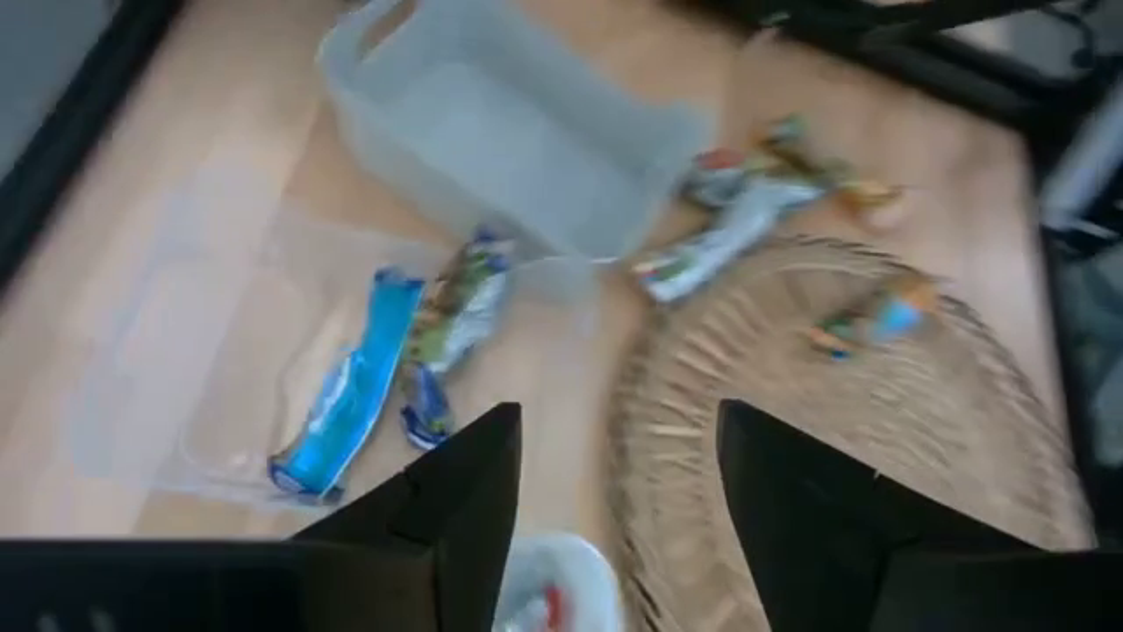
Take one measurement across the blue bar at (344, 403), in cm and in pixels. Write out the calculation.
Real size ≈ 13.0 cm
Edge pixels: (294, 494), (414, 279)
Apparent size = √((414 − 294)² + (494 − 279)²) = 246 px
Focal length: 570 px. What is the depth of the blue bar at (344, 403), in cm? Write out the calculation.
Depth = focal length × real size / apparent size = 570 × 13.0 / 246 = 30.1 cm
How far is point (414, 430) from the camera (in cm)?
31.6
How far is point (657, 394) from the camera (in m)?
0.369
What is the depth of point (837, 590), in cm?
6.8
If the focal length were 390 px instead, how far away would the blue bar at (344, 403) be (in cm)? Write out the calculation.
Depth = focal length × real size / apparent size = 390 × 13.0 / 246 = 20.6 cm
